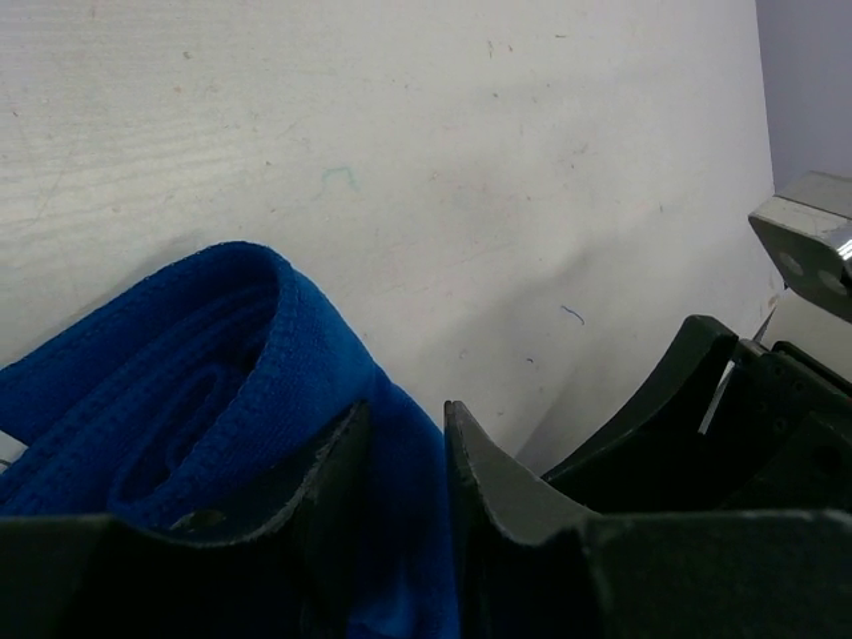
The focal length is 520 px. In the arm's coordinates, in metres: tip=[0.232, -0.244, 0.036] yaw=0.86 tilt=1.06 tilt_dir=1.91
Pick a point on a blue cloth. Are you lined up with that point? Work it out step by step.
Blue cloth: at (176, 393)
Spot straight below the gripper: (388, 406)
Gap right in the picture ~ -0.055 m
Gap up in the picture ~ 0.007 m
Picture right, in the arm's axes = (cos(yaw), sin(yaw)) = (cos(0.86), sin(0.86)) = (0.652, 0.758)
Picture up, in the arm's axes = (-sin(yaw), cos(yaw)) = (-0.758, 0.652)
Move = gap right * picture right + gap up * picture up = -0.055 * (0.652, 0.758) + 0.007 * (-0.758, 0.652) = (-0.041, -0.037) m
New position = tip + move = (0.232, -0.244) + (-0.041, -0.037) = (0.191, -0.281) m
Distance to move = sqrt((-0.041)**2 + (-0.037)**2) = 0.055 m
Lined up (within 0.02 m)? 0.055 >= 0.02, so no
